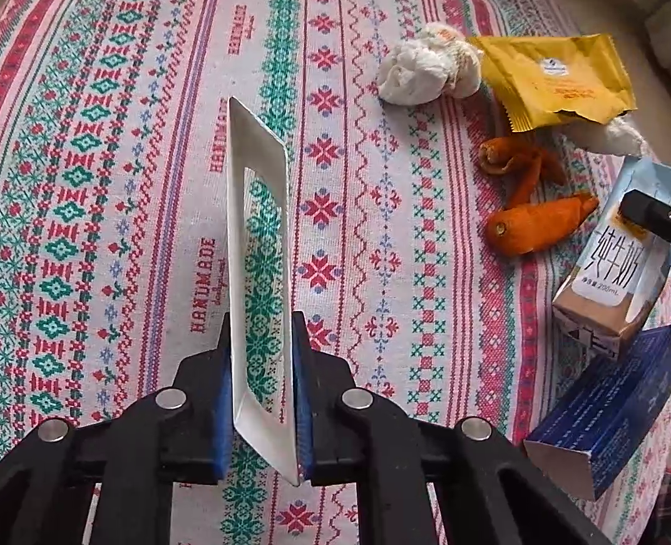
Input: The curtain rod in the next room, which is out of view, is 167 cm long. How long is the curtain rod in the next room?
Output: The curtain rod is 167 cm long.
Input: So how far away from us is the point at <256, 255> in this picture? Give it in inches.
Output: 6.4
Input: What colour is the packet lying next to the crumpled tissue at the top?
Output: The packet is yellow.
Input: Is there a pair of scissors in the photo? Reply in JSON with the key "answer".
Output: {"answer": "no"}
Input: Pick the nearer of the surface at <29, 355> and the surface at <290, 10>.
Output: surface at <29, 355>
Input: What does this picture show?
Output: A black gripper holds a thin white frame-like object above a patterned cloth, with crumpled tissues, a yellow packet, shrivelled orange items, a milk carton and a blue box off to the right.
